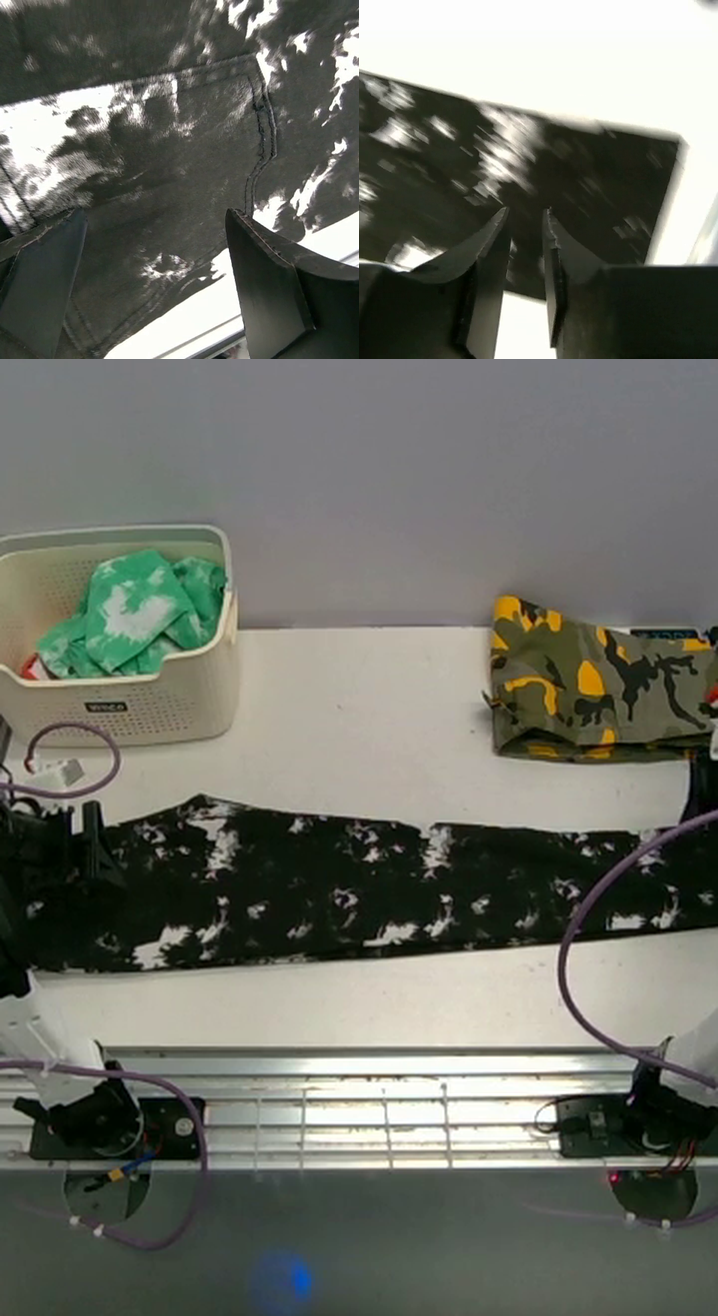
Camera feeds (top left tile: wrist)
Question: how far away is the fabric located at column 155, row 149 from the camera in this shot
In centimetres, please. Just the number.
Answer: 15.6

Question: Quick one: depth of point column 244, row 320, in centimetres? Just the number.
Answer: 11.7

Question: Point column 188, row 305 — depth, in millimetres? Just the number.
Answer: 259

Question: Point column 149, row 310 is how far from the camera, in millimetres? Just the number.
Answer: 215

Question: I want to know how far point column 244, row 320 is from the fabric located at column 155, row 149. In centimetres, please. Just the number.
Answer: 9.0

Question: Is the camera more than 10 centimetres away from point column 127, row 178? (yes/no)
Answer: Yes.

